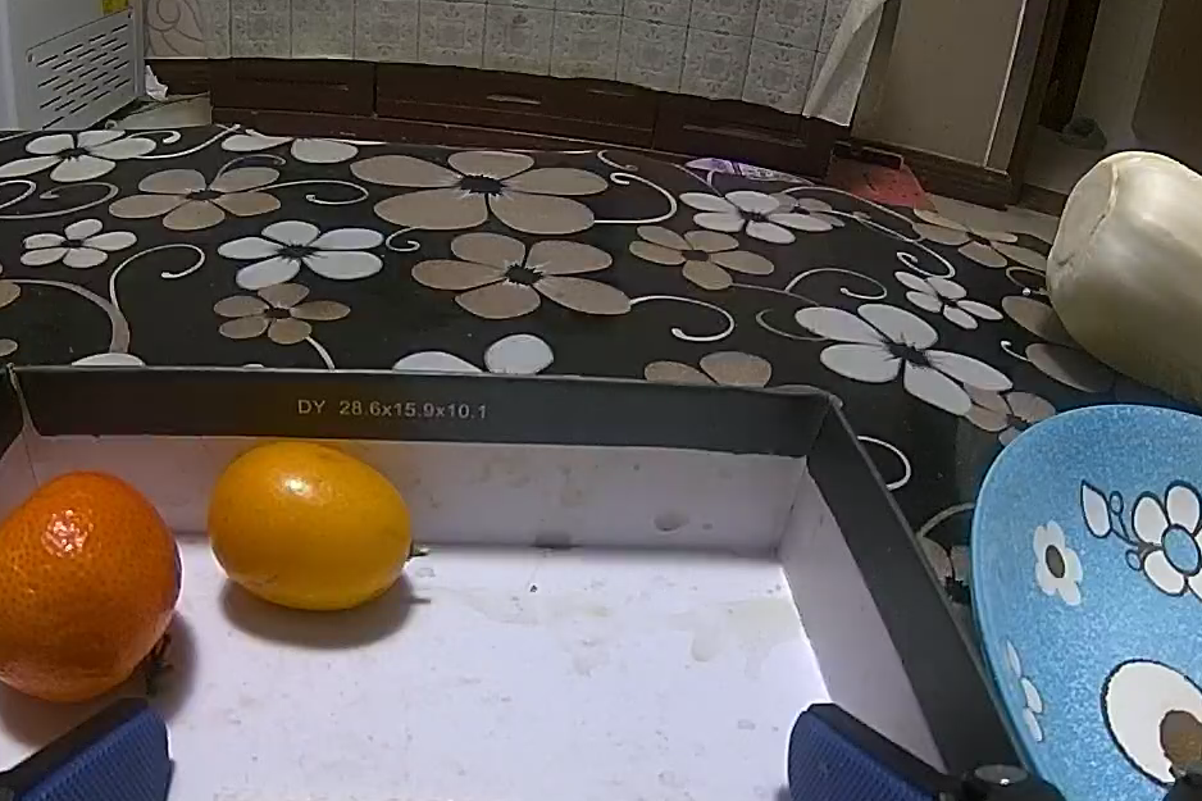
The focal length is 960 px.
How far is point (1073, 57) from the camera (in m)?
2.553
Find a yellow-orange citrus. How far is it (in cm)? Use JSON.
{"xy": [309, 523], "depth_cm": 16.8}
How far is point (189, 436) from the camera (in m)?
0.184
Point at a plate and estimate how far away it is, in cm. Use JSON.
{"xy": [1071, 610], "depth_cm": 19.2}
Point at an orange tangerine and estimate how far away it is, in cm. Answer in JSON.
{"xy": [69, 587], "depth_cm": 14.3}
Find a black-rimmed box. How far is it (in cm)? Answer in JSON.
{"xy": [905, 572], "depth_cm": 15.5}
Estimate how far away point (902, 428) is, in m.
0.258
